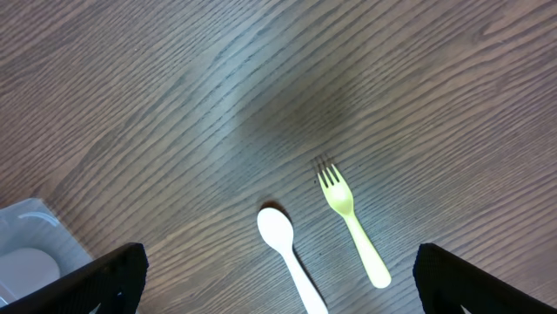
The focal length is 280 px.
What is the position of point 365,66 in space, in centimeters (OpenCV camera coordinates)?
(8.0, -8.0, 25.4)

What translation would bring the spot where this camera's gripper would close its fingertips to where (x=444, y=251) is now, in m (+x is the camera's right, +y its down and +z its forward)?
(0.049, -0.007, -0.013)

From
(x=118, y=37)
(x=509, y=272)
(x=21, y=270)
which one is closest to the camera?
(x=118, y=37)

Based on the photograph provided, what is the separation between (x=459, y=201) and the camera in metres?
0.290

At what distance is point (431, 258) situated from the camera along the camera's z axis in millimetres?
84

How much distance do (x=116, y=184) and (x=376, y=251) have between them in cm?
28.1

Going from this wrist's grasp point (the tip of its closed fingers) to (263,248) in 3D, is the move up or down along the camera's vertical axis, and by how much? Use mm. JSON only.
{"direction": "down", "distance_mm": 65}

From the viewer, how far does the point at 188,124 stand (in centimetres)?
26.9

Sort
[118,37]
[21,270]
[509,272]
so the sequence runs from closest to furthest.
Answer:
[118,37] < [21,270] < [509,272]

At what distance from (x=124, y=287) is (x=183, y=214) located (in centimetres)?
21.8

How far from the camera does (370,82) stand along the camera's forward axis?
0.258 meters

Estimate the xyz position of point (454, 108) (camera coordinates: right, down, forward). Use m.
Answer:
(0.168, -0.044, 0.264)

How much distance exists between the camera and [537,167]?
280 mm

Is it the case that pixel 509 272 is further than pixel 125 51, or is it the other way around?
pixel 509 272

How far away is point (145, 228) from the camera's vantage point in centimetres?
30.0

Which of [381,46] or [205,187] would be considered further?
[205,187]

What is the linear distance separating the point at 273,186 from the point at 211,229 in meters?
0.083

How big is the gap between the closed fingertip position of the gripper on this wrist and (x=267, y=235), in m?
0.206

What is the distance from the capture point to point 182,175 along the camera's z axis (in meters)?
0.283

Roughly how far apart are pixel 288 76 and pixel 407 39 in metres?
0.109

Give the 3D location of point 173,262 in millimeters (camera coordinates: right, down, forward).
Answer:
(-113, 118, 311)

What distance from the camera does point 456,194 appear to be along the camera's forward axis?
0.943 ft

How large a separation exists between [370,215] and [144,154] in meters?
0.237

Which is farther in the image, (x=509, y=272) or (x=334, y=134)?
(x=509, y=272)

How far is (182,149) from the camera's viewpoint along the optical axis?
0.276m

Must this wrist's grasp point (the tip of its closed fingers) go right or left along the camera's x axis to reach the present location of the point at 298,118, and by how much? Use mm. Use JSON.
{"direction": "right", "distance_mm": 22}

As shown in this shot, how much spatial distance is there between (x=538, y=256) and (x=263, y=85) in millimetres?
350
